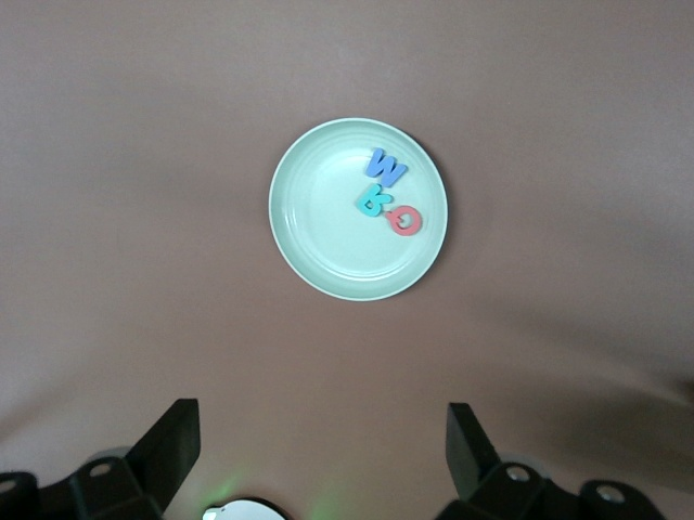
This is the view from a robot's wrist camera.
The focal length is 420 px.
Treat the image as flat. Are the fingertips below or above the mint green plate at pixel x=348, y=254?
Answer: In the image, the fingertips are below the mint green plate at pixel x=348, y=254.
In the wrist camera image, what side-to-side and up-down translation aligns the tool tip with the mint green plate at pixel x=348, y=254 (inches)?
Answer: To point right at the mint green plate, I need to shift 0.3 inches to the right and 1.8 inches up.
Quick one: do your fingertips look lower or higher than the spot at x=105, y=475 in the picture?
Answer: In the picture, the fingertips appear higher than the spot at x=105, y=475.
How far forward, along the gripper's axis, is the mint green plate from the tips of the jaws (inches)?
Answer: For the fingertips to be even with the mint green plate, the arm must advance 13.0 inches.
